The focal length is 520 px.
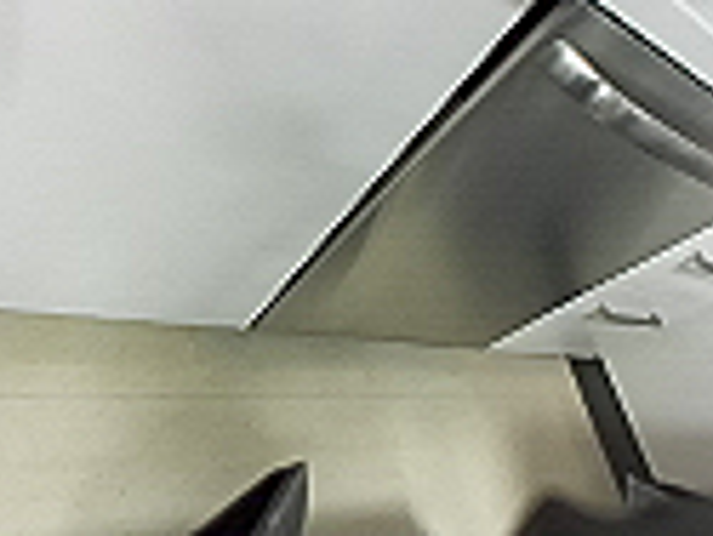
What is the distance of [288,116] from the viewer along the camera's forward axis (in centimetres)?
53.4

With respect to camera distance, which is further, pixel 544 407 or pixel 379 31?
pixel 544 407

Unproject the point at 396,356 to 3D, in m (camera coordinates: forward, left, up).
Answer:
(1.251, -0.097, -0.214)

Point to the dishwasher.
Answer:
[504, 230]

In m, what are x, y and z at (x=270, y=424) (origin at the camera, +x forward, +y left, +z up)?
(1.001, 0.163, -0.301)

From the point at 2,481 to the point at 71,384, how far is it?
159 millimetres

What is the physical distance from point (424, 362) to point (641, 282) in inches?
20.79

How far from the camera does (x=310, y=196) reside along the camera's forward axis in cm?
65.6

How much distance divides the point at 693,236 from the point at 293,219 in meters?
0.72

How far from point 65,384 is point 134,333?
136 mm

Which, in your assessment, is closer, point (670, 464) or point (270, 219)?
point (270, 219)

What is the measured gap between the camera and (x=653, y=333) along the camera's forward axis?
1408mm

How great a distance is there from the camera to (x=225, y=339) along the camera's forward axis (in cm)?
104.1

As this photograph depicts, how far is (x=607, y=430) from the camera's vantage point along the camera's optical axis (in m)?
1.50

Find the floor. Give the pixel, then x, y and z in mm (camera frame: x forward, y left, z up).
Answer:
(191, 413), at (937, 293, -259)

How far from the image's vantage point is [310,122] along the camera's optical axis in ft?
1.78

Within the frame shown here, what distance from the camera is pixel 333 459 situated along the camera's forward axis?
1030 mm

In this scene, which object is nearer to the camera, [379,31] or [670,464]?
[379,31]

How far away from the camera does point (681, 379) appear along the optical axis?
1348 mm
